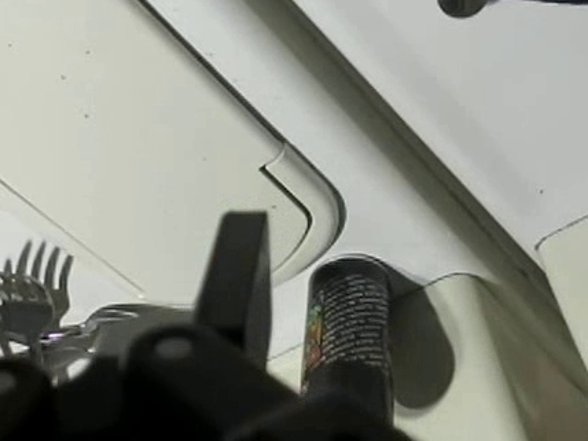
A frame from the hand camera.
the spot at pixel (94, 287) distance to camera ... 48.2 centimetres
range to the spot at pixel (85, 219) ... 44.5 centimetres
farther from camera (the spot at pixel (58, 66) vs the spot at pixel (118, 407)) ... the spot at pixel (58, 66)
